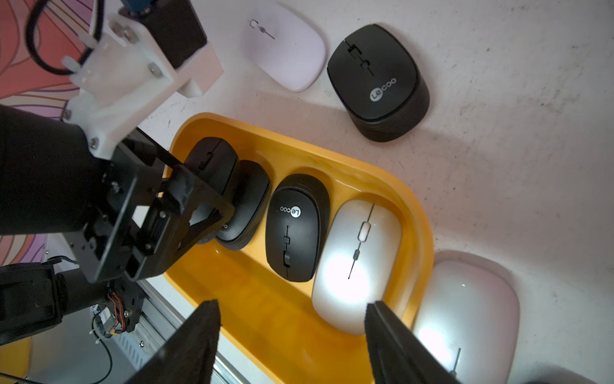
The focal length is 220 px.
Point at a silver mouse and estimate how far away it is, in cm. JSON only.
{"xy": [358, 266], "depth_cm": 17.7}
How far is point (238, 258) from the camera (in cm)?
25.6
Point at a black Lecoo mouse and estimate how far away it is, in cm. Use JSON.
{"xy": [292, 229], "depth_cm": 20.0}
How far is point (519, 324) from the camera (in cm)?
15.4
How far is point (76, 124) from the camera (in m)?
0.13
